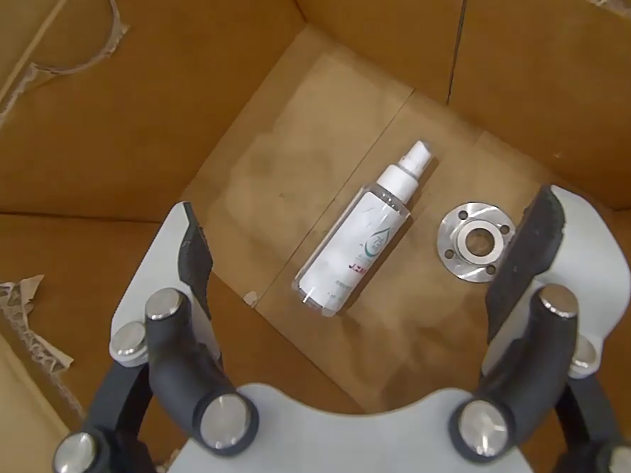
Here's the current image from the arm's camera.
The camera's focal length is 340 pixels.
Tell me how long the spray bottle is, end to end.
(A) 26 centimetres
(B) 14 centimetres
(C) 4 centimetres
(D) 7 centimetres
(B) 14 centimetres
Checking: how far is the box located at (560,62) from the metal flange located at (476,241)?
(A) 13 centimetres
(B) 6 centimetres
(A) 13 centimetres
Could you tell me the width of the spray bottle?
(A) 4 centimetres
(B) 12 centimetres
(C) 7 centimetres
(A) 4 centimetres
